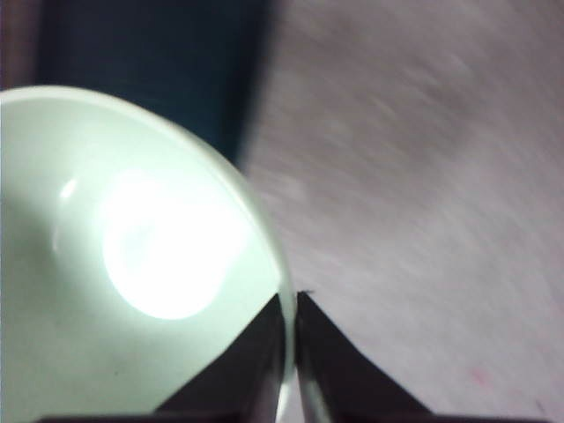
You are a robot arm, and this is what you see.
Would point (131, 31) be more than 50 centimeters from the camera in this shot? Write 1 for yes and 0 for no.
0
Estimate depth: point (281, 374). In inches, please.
4.1 inches
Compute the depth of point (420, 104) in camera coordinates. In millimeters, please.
226 millimeters
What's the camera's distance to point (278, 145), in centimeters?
24.9 centimeters
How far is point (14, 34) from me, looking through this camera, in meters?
0.277 meters
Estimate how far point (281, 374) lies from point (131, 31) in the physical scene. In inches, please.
9.4 inches
